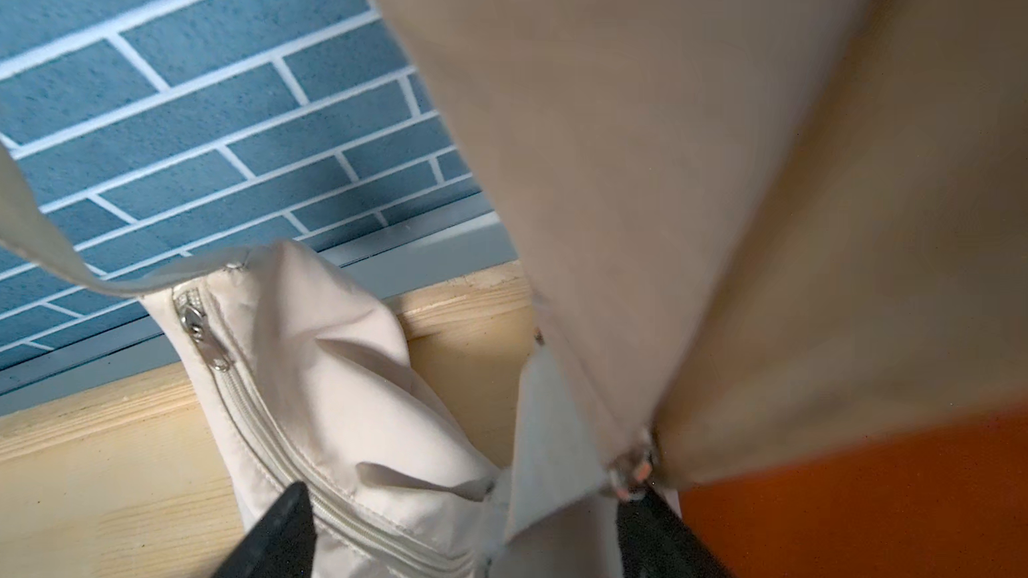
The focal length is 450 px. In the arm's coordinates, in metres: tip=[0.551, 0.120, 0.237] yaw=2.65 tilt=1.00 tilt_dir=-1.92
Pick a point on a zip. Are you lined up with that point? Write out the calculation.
Zip: pixel (284, 465)
Where the gripper would land if it went straight down: (529, 509)
Offset right in the image ~ -0.117 m
Offset up in the image ~ 0.017 m
Image right, in the arm's axes = (cos(yaw), sin(yaw)) = (cos(2.65), sin(2.65)) = (-0.882, 0.472)
Image up, in the arm's axes = (-sin(yaw), cos(yaw)) = (-0.472, -0.882)
Move = offset right * image right + offset up * image up = -0.117 * (-0.882, 0.472) + 0.017 * (-0.472, -0.882) = (0.095, -0.070) m
New position = tip + move = (0.551, 0.120) + (0.095, -0.070) = (0.646, 0.050) m
Length of the move = sqrt(0.095**2 + (-0.070)**2) = 0.118 m
Lined up (within 0.02 m)? 0.118 >= 0.02, so no
